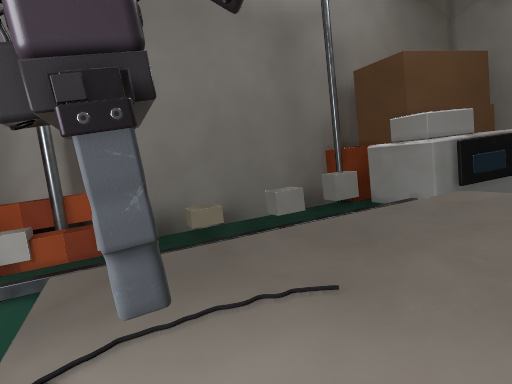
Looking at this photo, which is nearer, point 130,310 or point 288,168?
point 130,310

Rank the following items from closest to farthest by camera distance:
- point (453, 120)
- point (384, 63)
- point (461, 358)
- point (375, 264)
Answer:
1. point (461, 358)
2. point (375, 264)
3. point (453, 120)
4. point (384, 63)

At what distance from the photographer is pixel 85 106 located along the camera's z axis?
121mm

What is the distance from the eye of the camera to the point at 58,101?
0.392 feet

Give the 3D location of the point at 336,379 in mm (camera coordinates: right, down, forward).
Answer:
(113, 263, 488)

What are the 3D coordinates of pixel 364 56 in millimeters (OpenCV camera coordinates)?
(955, -1192, 3060)

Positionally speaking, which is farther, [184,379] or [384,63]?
[384,63]

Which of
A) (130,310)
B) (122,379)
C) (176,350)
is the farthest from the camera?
(176,350)

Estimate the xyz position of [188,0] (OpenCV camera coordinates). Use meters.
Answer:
(-0.477, -1.354, 2.459)

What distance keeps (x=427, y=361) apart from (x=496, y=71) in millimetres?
3481

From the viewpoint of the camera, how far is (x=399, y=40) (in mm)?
3198

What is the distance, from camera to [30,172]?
2.16 metres

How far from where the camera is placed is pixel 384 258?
3.127 feet

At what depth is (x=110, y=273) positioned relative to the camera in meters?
0.13

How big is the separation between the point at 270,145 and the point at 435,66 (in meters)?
1.34

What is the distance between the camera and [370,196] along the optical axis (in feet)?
9.06

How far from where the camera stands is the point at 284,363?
0.54 m

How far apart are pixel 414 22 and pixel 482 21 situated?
1.902ft

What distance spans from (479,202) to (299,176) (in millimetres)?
1512

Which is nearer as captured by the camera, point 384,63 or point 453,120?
point 453,120

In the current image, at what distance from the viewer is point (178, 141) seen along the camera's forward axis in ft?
8.17

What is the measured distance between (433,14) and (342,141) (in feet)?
5.29

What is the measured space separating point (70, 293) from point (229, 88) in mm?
1978
